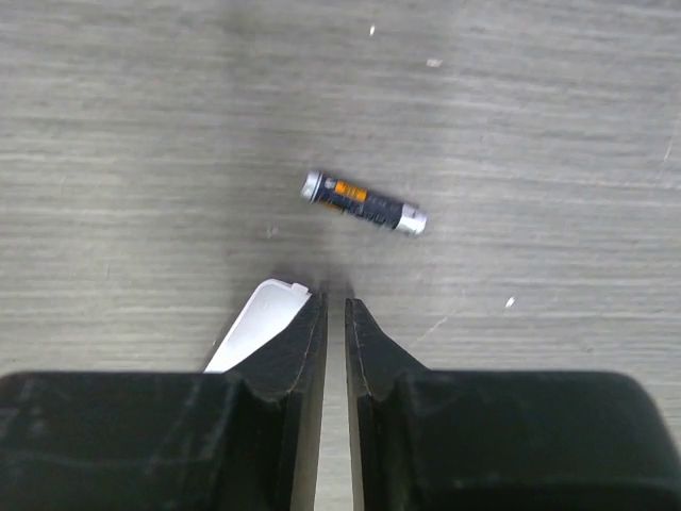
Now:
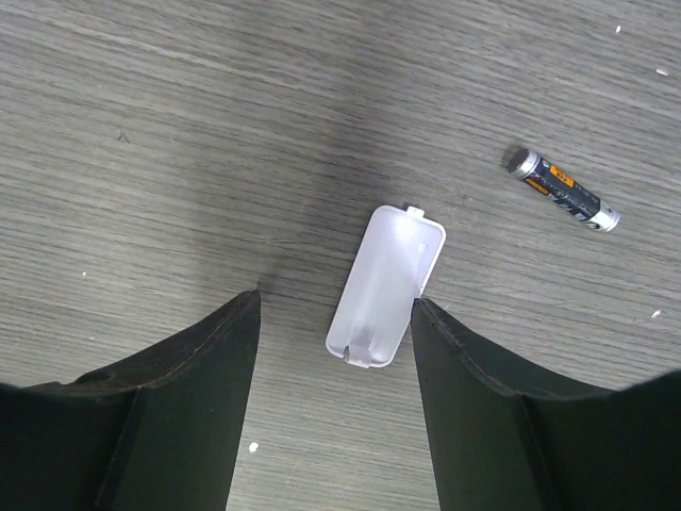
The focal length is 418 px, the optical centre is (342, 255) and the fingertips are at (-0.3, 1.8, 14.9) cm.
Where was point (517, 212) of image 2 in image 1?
[328, 233]
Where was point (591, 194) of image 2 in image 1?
[390, 201]
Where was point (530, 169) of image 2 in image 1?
[313, 192]
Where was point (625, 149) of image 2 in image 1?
[421, 147]
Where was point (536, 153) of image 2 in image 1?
[320, 173]
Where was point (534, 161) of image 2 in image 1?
[315, 183]
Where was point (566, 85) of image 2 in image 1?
[336, 98]
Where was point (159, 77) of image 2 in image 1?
out of view
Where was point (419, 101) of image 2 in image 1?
[192, 147]
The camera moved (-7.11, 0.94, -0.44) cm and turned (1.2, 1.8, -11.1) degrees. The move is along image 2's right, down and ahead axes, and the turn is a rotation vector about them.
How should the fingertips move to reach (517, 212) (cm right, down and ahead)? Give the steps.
In image 1: (328, 233)
Lens distortion: small
With the camera's turn undone = (328, 233) rotated by (-1.2, -1.8, 11.1) degrees = (319, 238)
Parallax in x = 319 - 517 = -198 px
Pixels from centre = 319 - 342 = -23 px
Depth = (focal length · move right - pixels from centre · move ahead) / parallax = (418 · (-7.11) - (-23) · (-0.44)) / (-198) = (-2971.98 - 10.12) / (-198) = -2982.1 / (-198) = 15.1 cm
Right of the camera = (x - centre x) · depth / focal length = (517 - 342) · 15.1 / 418 = 6.3 cm
Down from the camera = (y - centre y) · depth / focal length = (212 - 255) · 15.1 / 418 = -1.6 cm
Offset = (right, down, depth) - fingertips = (6.3, -1.6, 15.1) - (-0.3, 1.8, 14.9) = (6.6, -3.4, 0.2) cm
Between the fingers? no
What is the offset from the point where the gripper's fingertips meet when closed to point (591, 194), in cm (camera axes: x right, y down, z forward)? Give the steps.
In image 1: (390, 201)
Lens distortion: small
With the camera's turn undone = (390, 201) rotated by (-1.2, -1.8, 11.1) degrees = (385, 219)
Parallax in x = 385 - 591 = -206 px
Pixels from centre = 385 - 342 = 43 px
Depth = (focal length · move right - pixels from centre · move ahead) / parallax = (418 · (-7.11) - 43 · (-0.44)) / (-206) = (-2971.98 - (-18.92)) / (-206) = -2953.06 / (-206) = 14.3 cm
Right of the camera = (x - centre x) · depth / focal length = (591 - 342) · 14.3 / 418 = 8.5 cm
Down from the camera = (y - centre y) · depth / focal length = (194 - 255) · 14.3 / 418 = -2.1 cm
Offset = (right, down, depth) - fingertips = (8.5, -2.1, 14.3) - (-0.3, 1.8, 14.9) = (8.8, -3.9, -0.6) cm
Between the fingers? no
